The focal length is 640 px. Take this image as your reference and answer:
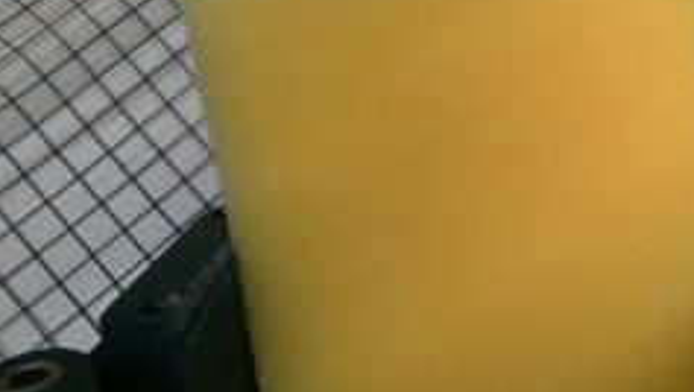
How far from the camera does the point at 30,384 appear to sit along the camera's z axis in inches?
2.74

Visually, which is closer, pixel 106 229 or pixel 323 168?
pixel 323 168

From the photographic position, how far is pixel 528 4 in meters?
0.074

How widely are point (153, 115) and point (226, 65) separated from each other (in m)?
0.168

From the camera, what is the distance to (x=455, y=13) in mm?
75

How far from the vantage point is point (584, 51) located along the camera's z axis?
0.073 metres

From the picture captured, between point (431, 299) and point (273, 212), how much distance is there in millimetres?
21

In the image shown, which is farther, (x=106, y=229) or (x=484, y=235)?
(x=106, y=229)

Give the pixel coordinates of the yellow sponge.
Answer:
(499, 223)

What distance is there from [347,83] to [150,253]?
0.166 m

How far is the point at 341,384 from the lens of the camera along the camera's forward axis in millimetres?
75

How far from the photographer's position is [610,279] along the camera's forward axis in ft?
0.234

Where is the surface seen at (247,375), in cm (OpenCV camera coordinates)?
(-1.2, 2.3, 8.3)

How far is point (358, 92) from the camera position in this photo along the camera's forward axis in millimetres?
76

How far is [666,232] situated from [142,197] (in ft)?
0.634

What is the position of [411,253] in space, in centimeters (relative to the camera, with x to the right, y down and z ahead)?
(0.8, 0.7, 7.4)

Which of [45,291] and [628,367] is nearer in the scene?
[628,367]

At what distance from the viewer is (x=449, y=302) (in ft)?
0.241
